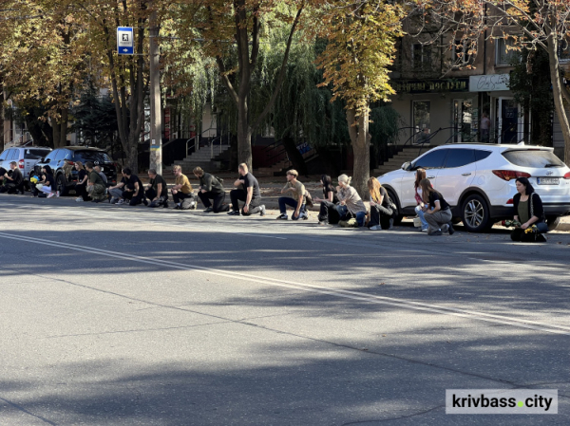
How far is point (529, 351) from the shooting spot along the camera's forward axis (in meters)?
6.38

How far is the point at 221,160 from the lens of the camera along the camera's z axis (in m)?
44.0

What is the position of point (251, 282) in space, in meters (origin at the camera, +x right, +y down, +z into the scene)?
(-0.40, 0.83, 9.75)

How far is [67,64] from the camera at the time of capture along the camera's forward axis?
119 ft

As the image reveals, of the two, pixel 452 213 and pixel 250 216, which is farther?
pixel 250 216

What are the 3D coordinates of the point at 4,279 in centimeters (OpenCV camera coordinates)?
(-339, 80, 983)

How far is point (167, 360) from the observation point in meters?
6.13

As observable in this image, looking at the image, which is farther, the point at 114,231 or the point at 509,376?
the point at 114,231

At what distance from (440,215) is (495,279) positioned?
5.86m

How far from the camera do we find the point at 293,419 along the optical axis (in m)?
4.80

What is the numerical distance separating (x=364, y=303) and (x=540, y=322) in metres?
1.79

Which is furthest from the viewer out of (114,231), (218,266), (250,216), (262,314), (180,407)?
(250,216)

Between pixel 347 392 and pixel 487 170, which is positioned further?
pixel 487 170

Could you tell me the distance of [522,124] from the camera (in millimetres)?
36312

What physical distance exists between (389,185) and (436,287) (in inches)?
365

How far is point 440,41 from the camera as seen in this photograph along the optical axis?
3797cm

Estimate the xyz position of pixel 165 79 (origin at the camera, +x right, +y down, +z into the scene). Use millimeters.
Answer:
(-4869, -5470, 33250)

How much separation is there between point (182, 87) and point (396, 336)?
97.8 ft

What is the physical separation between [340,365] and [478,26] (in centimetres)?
1501

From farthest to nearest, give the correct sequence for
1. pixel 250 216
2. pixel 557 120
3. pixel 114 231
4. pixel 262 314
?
pixel 557 120 → pixel 250 216 → pixel 114 231 → pixel 262 314

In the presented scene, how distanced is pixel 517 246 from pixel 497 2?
25.3 feet

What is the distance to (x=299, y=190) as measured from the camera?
19.1m

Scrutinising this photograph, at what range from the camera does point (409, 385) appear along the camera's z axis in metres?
5.48
